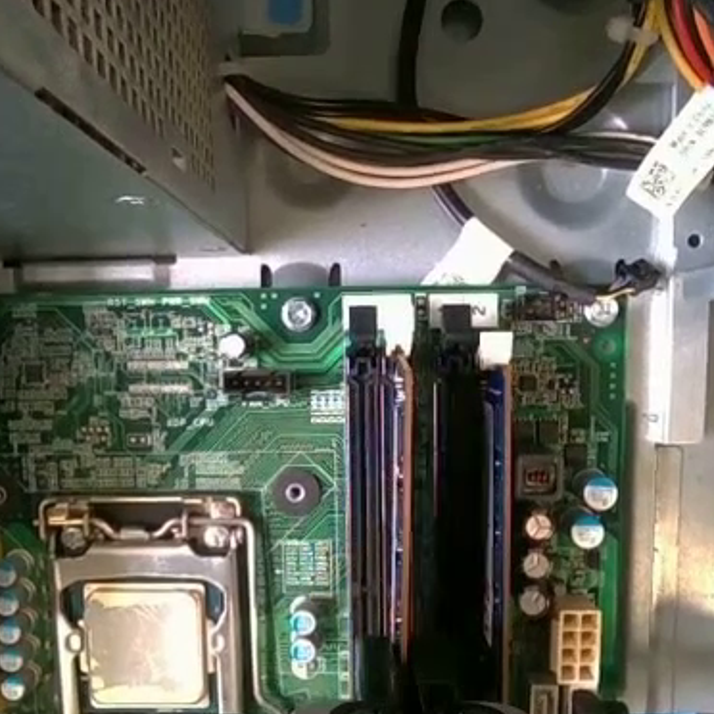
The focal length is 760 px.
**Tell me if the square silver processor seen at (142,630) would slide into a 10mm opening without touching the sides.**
No.

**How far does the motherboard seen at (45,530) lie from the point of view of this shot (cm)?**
Looks like 18.7cm.

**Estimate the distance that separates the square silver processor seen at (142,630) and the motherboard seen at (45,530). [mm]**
I'd say 35mm.

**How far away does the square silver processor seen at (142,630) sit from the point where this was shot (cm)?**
The depth is 18.8cm.

